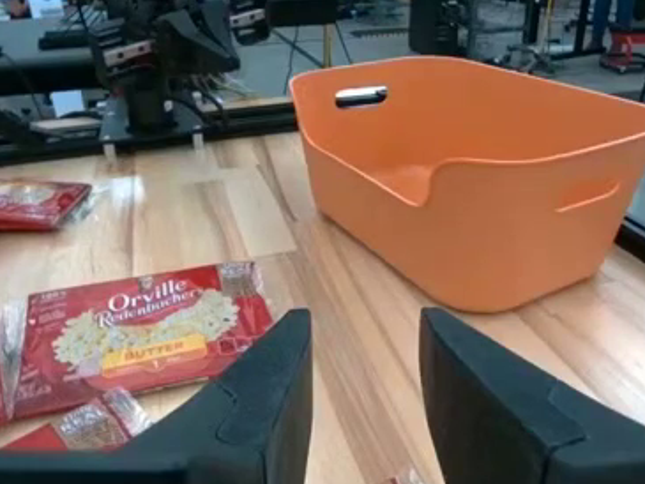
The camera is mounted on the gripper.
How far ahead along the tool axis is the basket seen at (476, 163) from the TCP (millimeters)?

220

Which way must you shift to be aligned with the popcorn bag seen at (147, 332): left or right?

left

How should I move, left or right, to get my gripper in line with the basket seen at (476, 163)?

right

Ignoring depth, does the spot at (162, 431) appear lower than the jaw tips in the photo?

yes

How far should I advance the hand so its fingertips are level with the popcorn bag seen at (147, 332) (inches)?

8.8

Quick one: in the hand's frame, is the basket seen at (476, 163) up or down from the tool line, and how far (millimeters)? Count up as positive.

-22

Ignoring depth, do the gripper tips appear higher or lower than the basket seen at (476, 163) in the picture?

lower

